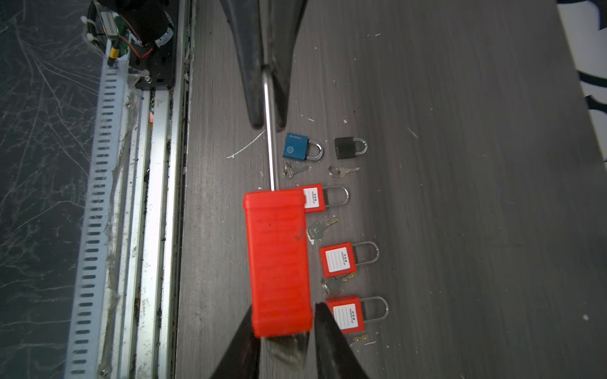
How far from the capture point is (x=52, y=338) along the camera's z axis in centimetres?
27.8

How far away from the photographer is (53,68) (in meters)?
0.347

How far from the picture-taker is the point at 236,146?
343 millimetres

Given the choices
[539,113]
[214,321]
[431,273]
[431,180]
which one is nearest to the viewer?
[214,321]

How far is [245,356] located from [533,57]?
640 millimetres

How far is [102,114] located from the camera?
33.7cm

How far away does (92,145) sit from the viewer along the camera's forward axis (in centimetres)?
32.7

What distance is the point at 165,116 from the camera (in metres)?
0.345

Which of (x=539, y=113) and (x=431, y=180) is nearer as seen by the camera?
(x=431, y=180)

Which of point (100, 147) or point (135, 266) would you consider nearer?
point (135, 266)

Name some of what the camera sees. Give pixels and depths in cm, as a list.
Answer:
- black padlock [345,147]: 34.0 cm
- blue padlock [296,147]: 33.2 cm

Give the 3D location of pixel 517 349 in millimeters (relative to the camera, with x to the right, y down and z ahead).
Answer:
(327, 213, 306)

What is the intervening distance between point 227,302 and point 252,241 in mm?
280

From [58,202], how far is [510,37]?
81.7cm

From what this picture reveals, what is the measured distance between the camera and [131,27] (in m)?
0.315

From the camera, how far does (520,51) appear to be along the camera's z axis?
15.74 inches

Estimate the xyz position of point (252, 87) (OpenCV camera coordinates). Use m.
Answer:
(-0.014, -0.035, 0.077)

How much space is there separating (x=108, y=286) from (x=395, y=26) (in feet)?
2.025
